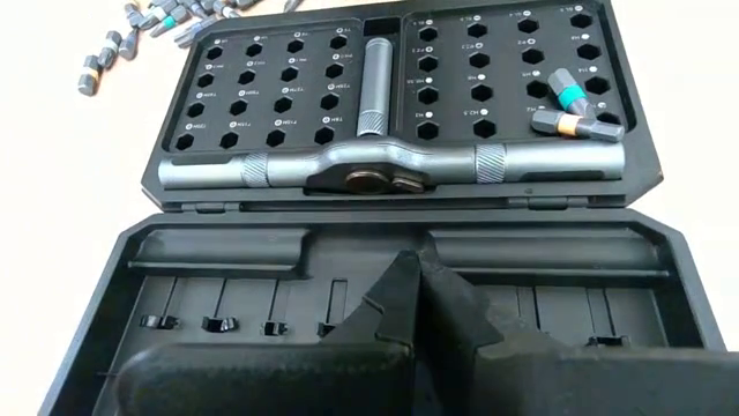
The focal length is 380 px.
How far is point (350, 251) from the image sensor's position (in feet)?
0.395

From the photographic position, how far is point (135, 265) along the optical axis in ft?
0.411

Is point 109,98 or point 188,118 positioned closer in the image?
point 188,118

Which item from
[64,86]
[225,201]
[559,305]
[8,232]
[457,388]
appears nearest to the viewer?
[457,388]

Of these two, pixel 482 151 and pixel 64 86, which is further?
pixel 64 86

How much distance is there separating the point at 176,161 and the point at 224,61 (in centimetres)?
5.0

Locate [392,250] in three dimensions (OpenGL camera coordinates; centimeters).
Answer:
(0.6, -1.2, -11.8)

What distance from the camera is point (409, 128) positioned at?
0.403 feet

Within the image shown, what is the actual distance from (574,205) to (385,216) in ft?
0.182

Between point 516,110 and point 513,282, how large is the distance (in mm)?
55

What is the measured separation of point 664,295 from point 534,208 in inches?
1.56

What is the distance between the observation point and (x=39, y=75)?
0.665 feet

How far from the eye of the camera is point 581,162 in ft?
0.345

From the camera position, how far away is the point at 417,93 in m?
0.130

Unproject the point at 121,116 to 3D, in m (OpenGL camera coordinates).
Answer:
(-0.120, 0.046, -0.177)

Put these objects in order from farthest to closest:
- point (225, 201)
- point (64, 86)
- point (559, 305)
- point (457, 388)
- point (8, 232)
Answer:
point (64, 86)
point (8, 232)
point (225, 201)
point (559, 305)
point (457, 388)

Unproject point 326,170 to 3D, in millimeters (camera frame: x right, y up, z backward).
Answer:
(-14, 13, -115)

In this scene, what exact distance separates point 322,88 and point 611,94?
0.097 m

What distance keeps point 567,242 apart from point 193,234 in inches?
4.69

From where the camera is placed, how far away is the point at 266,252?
4.71 inches

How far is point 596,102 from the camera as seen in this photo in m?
0.117

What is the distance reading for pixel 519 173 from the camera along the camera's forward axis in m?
0.109

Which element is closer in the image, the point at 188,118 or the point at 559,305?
the point at 559,305
